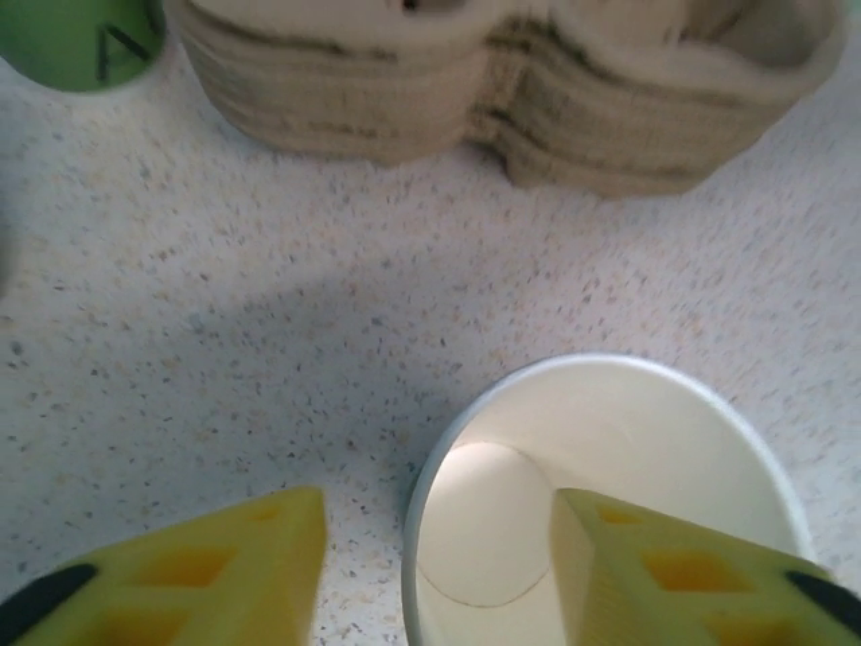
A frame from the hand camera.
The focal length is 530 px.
Locate the brown pulp cup carrier in 3D relative to the camera. Output x, y, z in inches, where the axes are x right, y down, z forward.
2.2, -2.7, 6.2
Along the camera's axes (x right, y down, z forward), how many inches is the lidless green paper cup from the gripper's fingertips in x, in y, and in z? Make each value positive if it lies on that axis's positive side of the fingertips.
-5.2, -5.3, 3.7
